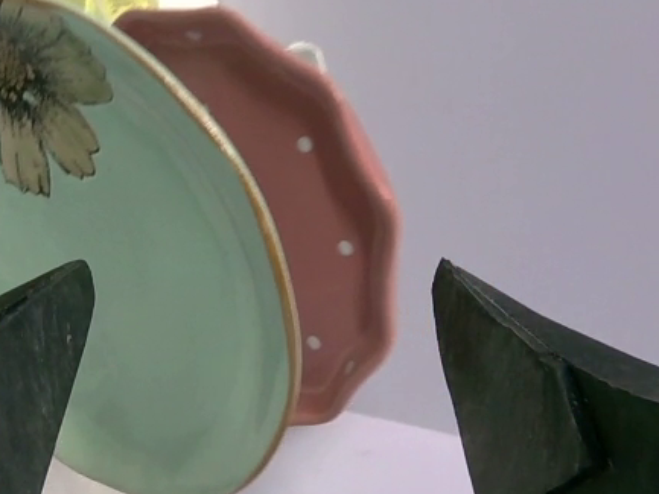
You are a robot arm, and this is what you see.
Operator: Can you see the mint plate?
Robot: Yes
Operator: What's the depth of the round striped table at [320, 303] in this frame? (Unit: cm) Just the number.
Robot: Round striped table not found
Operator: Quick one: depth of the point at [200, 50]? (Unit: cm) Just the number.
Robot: 23.7
